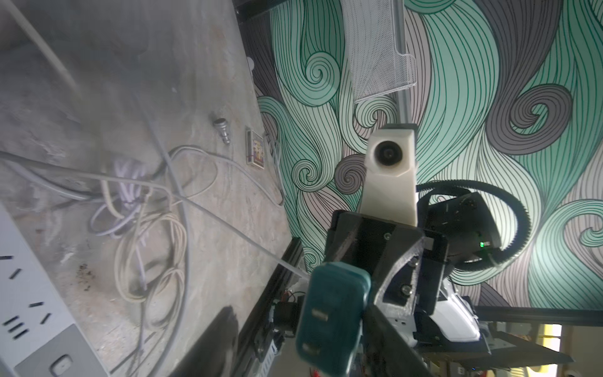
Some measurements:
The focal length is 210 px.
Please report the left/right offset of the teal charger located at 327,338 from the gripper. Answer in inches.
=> Close to 0.5 in right.
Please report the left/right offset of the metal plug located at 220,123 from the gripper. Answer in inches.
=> Close to 6.3 in left.
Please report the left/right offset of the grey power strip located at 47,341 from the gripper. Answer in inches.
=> Close to 8.2 in left.
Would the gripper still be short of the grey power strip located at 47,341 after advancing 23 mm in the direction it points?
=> Yes
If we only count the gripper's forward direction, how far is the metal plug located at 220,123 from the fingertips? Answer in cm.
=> Approx. 39.4 cm.
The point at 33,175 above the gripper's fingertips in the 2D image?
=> Yes.
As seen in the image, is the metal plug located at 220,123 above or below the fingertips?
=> The metal plug located at 220,123 appears above the fingertips in the image.
